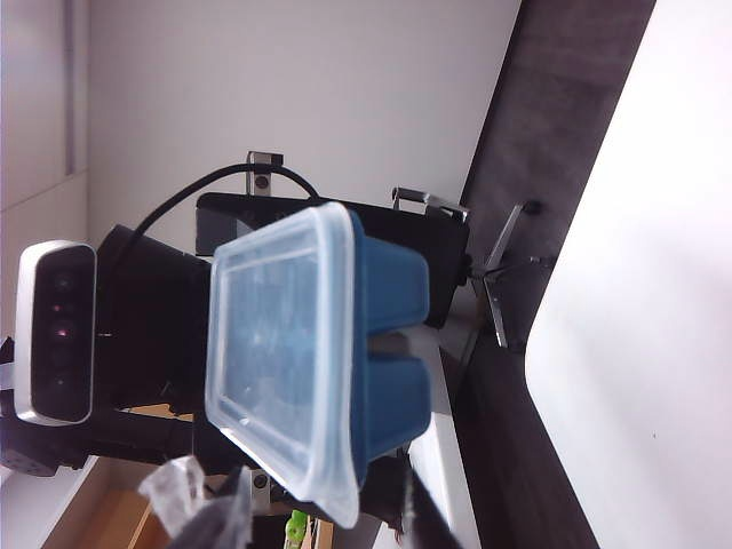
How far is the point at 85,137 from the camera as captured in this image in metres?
3.410

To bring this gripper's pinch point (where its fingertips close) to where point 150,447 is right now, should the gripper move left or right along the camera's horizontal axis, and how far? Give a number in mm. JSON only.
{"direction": "left", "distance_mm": 203}

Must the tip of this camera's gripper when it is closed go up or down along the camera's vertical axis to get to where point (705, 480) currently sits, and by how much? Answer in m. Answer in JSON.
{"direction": "down", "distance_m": 0.069}

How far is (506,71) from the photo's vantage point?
338.2 cm

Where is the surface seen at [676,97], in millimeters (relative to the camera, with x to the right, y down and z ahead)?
(209, -121, 360)

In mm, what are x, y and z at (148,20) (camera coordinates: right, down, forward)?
(-1336, -1505, 3110)

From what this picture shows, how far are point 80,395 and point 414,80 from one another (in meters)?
3.353

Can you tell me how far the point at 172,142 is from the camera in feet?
11.048

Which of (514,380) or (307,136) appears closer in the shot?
(514,380)

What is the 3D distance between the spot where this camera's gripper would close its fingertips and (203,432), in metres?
0.157

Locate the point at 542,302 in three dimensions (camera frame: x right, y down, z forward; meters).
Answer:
(0.162, 0.028, 0.497)

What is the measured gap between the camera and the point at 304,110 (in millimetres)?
3317

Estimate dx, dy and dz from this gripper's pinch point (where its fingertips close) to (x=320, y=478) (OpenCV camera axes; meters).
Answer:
(-0.003, 0.010, 0.024)

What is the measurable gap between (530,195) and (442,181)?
3.504 ft

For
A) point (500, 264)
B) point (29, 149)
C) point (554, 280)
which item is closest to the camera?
point (554, 280)

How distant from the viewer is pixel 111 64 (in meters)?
3.201

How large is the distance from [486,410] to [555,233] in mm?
958

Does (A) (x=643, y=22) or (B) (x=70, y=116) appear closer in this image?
(A) (x=643, y=22)

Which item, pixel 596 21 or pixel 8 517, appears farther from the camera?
pixel 8 517

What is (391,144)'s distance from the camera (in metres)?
3.425

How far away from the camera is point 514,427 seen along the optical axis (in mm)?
2218

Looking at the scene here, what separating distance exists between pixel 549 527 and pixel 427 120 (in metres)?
2.468

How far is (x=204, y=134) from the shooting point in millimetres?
3352

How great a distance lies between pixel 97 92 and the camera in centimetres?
325.9

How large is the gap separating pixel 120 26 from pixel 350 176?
1.632 m

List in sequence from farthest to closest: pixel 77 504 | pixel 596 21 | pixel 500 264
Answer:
1. pixel 77 504
2. pixel 500 264
3. pixel 596 21

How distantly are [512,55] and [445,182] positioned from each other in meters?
0.889
